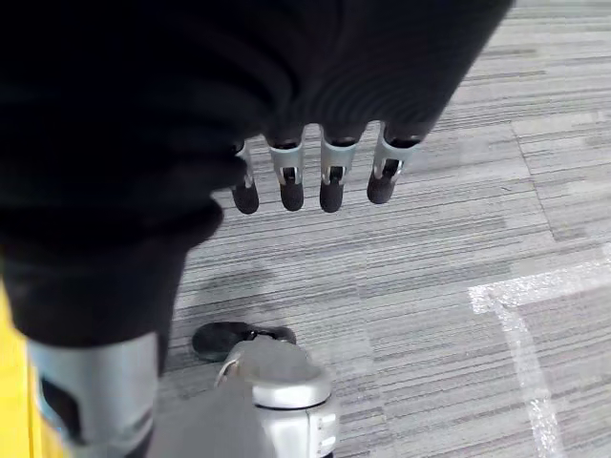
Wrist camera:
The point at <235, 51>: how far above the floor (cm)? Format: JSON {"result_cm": 57.9}
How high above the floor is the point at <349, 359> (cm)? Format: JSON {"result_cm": 0.0}
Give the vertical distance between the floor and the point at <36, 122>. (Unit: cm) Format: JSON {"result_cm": 58.4}
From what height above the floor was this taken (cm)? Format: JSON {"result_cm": 62.5}
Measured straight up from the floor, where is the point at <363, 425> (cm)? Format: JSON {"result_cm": 0.0}
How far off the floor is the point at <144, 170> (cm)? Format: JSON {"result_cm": 57.3}
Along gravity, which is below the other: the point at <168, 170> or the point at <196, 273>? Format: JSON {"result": "point at <196, 273>"}
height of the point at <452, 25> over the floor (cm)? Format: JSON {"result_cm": 57.4}
